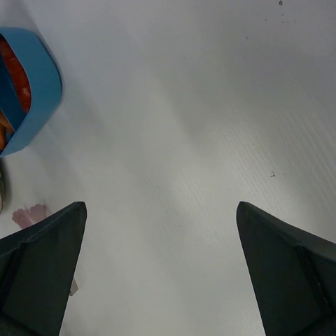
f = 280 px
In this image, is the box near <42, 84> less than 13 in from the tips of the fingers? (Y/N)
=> Y
